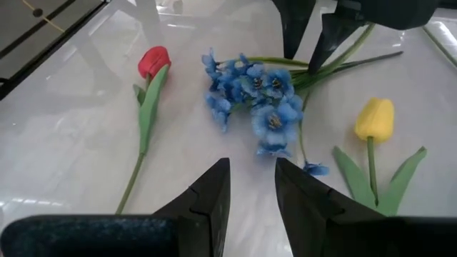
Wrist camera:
**Would pushing the yellow bloom away from the long leaf at x=148, y=109 send it rightward in this image? Return JSON.**
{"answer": "yes"}

**If a divider were set up midway between the green leaf at x=355, y=179 and the long leaf at x=148, y=109, which compartment would the long leaf at x=148, y=109 end up in, from the camera's view: left or right? Return JSON.**
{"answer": "left"}

**Would the yellow bloom be right of centre in a horizontally flipped copy of this image? Return JSON.**
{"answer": "no"}

**After rotating the image 180 degrees, would the long leaf at x=148, y=109 be shown higher than the green leaf at x=355, y=179? Return JSON.**
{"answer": "no"}

**Suppose the picture is rotated 180 degrees. Which side of the gripper would the green leaf at x=355, y=179 then be on, right or left? Return JSON.**
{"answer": "left"}

